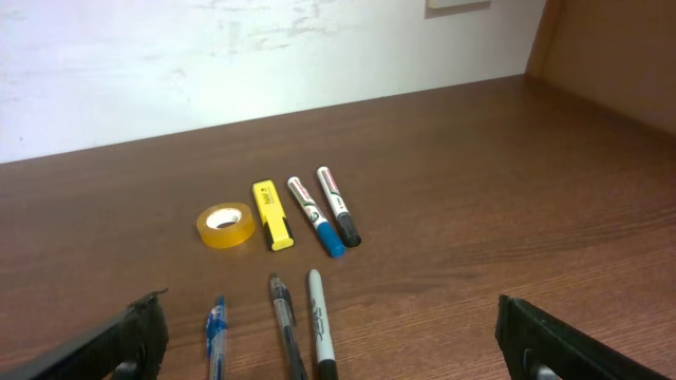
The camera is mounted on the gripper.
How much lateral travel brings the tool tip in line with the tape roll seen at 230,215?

0.114 m to the left.

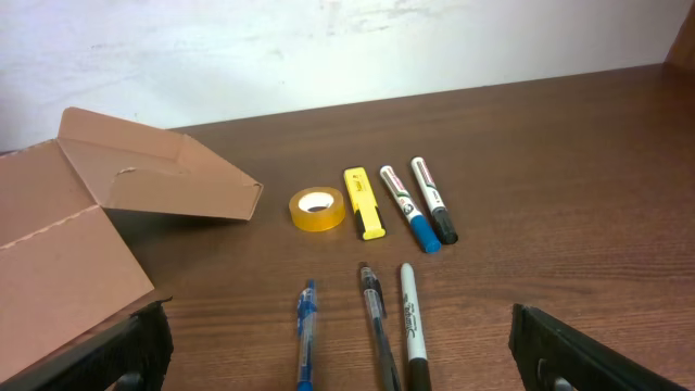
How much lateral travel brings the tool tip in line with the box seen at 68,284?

0.209 m to the left.

